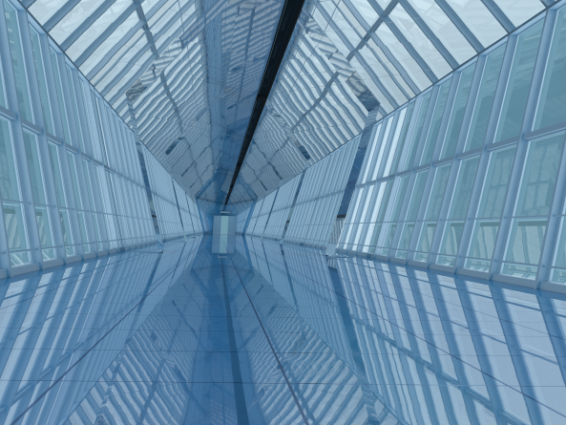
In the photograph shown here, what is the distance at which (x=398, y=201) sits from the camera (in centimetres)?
3762

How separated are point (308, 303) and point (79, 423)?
207 inches

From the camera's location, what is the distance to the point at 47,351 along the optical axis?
481 centimetres

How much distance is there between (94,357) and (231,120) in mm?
20020

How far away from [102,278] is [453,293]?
14.7ft

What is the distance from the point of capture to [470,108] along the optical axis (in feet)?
58.1

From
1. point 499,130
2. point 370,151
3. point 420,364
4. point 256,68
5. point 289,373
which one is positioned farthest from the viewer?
point 499,130

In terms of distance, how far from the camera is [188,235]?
202ft

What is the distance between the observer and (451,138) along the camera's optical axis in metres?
34.0

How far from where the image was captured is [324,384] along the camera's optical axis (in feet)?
13.3

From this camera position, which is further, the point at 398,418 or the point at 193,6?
the point at 193,6

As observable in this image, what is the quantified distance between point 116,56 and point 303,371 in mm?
14703

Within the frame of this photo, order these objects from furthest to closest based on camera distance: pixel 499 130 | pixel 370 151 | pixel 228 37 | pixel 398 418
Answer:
pixel 499 130 > pixel 370 151 > pixel 228 37 > pixel 398 418

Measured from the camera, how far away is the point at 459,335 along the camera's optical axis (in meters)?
6.03

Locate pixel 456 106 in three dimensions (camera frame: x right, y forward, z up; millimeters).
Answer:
(7502, 35192, 4395)

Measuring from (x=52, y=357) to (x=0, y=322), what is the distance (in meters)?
1.68

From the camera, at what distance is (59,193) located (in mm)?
27139

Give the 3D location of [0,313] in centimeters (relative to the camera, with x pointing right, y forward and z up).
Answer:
(-211, 668, -70)

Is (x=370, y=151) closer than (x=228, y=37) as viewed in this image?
No

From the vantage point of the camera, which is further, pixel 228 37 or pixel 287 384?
pixel 228 37

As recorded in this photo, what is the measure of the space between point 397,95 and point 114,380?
19.5 metres

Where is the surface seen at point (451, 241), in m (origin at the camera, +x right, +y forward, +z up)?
(6.13, 31.01, -0.94)

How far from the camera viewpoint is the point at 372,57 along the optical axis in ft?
52.4
